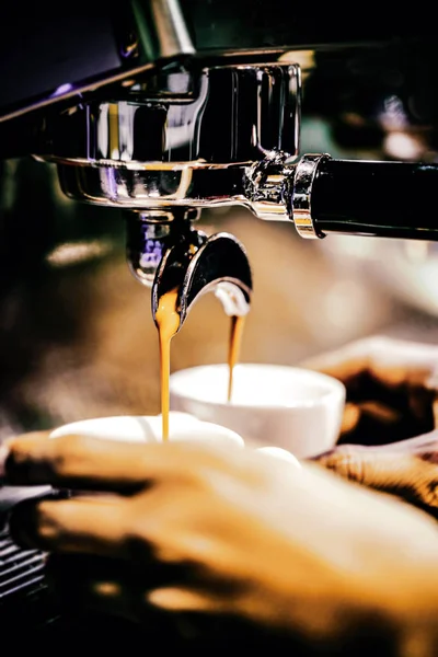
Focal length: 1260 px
Lengthwise, the espresso stream at pixel column 165, row 338 comes in at around 4.7 centimetres.
The overall length of the white coffee cup at pixel column 153, row 430 works out to 7.6 centimetres.
The breadth of the double spout at pixel column 187, row 262 is about 4.5 centimetres.
The double spout at pixel column 187, row 262 is at a depth of 40.1 centimetres.
